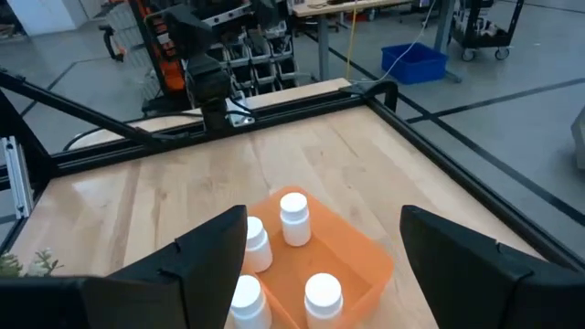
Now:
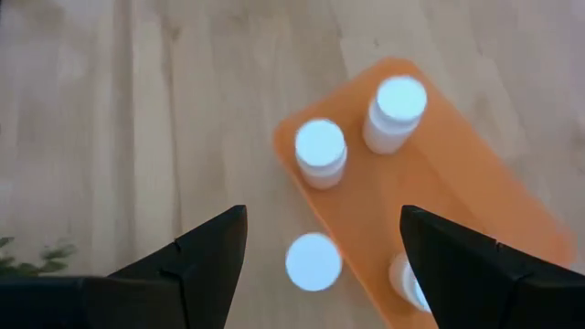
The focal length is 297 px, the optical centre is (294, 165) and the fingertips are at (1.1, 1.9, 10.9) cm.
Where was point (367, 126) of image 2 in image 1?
[283, 227]
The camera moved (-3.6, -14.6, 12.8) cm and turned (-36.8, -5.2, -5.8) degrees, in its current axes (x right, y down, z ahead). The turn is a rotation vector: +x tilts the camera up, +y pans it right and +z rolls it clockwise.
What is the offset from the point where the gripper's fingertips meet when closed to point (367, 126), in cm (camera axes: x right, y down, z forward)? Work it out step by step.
In image 1: (283, 227)
Lens distortion: small
Without the rotation = (283, 227) rotated by (36.8, 5.2, 5.8) degrees = (315, 27)
Shift in y = 27 - 126 = -99 px
Pixels from centre = 27 - 165 = -138 px
Depth = (focal length * move down - pixels from centre * move ahead) / shift = (297 * (-14.6) - (-138) * 12.8) / (-99) = (-4336.2 - (-1766.4)) / (-99) = -2569.8 / (-99) = 26.0 cm
Right of the camera = (x - centre x) * depth / focal length = (367 - 294) * 26.0 / 297 = 6.4 cm
Down from the camera = (y - centre y) * depth / focal length = (126 - 165) * 26.0 / 297 = -3.4 cm
Offset = (right, down, depth) - fingertips = (6.4, -3.4, 26.0) - (1.1, 1.9, 10.9) = (5.3, -5.3, 15.1) cm
Between the fingers? no
